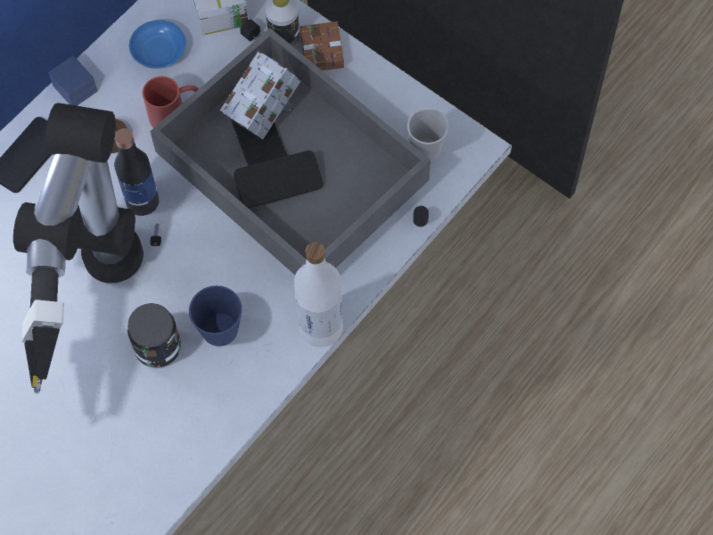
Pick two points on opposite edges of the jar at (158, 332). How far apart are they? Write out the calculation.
True size ≈ 7.7 cm
Endpoints: (131, 342), (176, 327)
Apparent size = √((176 - 131)² + (342 - 327)²) = 47 px
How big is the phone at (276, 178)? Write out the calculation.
True size ≈ 14.9 cm
Endpoints: (238, 189), (318, 168)
Apparent size = √((318 - 238)² + (189 - 168)²) = 83 px
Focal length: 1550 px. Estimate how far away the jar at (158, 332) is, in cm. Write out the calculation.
Depth = focal length × true size / apparent size = 1550 × 7.7 / 47 = 253.9 cm
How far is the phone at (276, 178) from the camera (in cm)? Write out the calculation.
Depth = focal length × true size / apparent size = 1550 × 14.9 / 83 = 278.3 cm
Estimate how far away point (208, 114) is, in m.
2.838
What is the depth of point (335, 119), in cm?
283.1
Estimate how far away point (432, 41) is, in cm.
334.9
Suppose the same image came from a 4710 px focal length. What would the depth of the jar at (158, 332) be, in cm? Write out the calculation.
Depth = focal length × true size / apparent size = 4710 × 7.7 / 47 = 771.6 cm
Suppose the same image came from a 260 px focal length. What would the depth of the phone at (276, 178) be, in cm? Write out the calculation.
Depth = focal length × true size / apparent size = 260 × 14.9 / 83 = 46.7 cm
